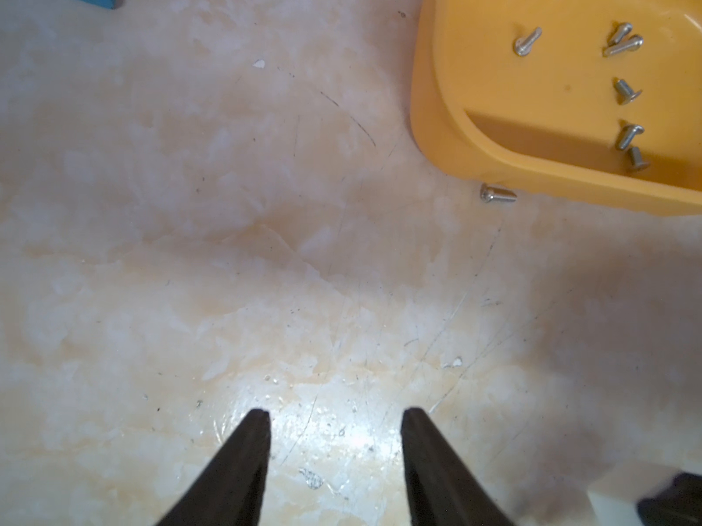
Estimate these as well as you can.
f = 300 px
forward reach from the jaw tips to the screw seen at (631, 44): 0.183 m
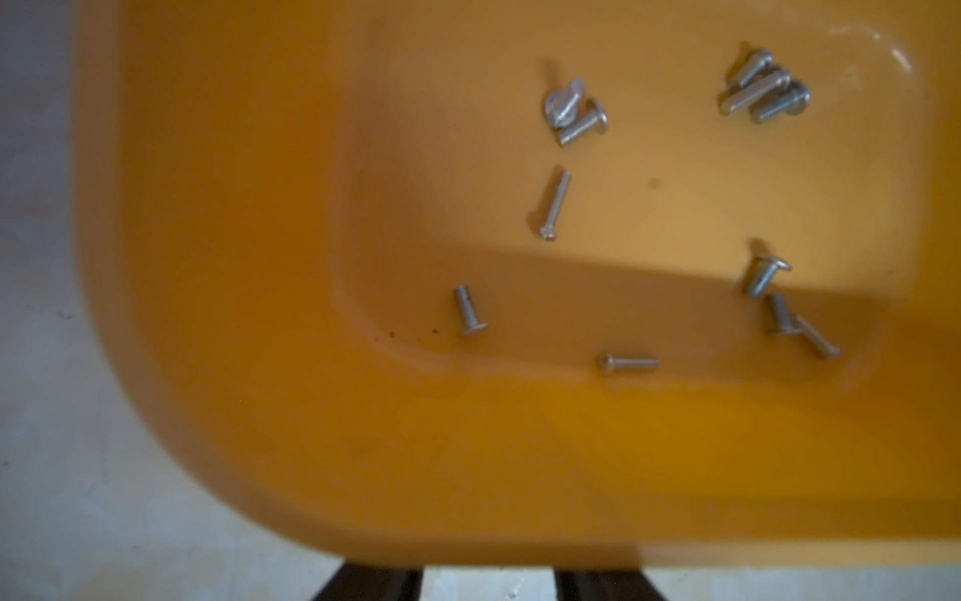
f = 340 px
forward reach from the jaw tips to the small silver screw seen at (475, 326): 0.034 m
